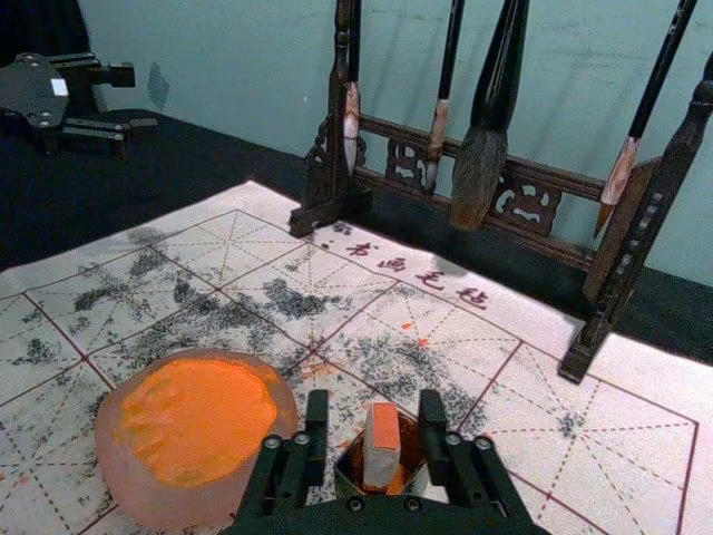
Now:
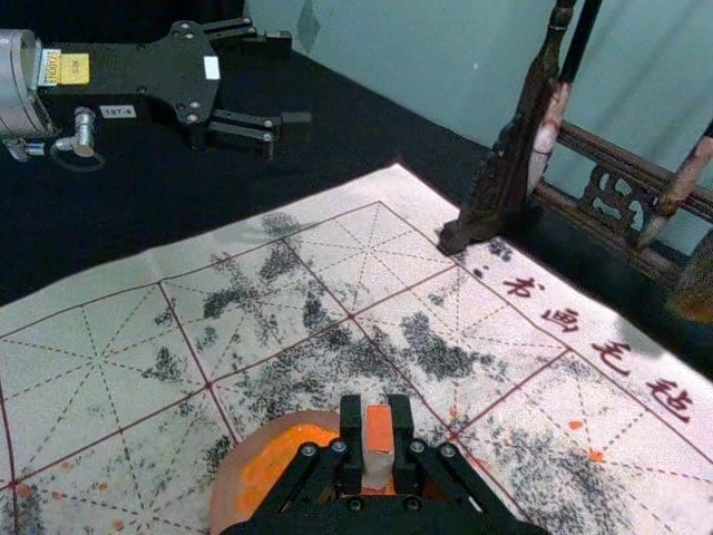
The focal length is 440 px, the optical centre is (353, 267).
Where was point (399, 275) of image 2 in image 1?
[258, 256]
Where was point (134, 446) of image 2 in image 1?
[9, 418]
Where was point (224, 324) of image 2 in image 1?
[97, 313]
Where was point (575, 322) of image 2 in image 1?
[403, 265]
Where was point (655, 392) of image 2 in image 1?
[462, 296]
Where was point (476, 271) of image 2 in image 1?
[323, 245]
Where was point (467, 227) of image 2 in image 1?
[309, 211]
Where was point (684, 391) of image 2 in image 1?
[482, 292]
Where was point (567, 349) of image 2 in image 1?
[397, 281]
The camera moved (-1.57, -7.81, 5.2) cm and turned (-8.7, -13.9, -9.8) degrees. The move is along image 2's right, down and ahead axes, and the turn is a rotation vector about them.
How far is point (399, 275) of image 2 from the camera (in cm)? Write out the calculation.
Same point in image 1: (258, 256)
Lens distortion: small
With the camera's turn undone = (258, 256) rotated by (8.7, 13.9, 9.8) degrees = (374, 182)
Disparity in y = 182 − 275 = -93 px
Pixels from centre = 182 − 267 = -85 px
Depth = (focal length × move down − pixels from centre × move ahead) ÷ disparity = (440 × (-7.81) − (-85) × 5.2) ÷ (-93) = (-3436.4 − (-442)) ÷ (-93) = -2994.4 ÷ (-93) = 32.2 cm
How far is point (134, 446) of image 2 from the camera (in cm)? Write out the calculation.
Same point in image 1: (9, 418)
Lens distortion: small
With the camera's turn undone = (9, 418) rotated by (8.7, 13.9, 9.8) degrees = (151, 289)
Disparity in y = 289 − 446 = -157 px
Pixels from centre = 289 − 267 = 22 px
Depth = (focal length × move down − pixels from centre × move ahead) ÷ disparity = (440 × (-7.81) − 22 × 5.2) ÷ (-157) = (-3436.4 − 114.4) ÷ (-157) = -3550.8 ÷ (-157) = 22.6 cm
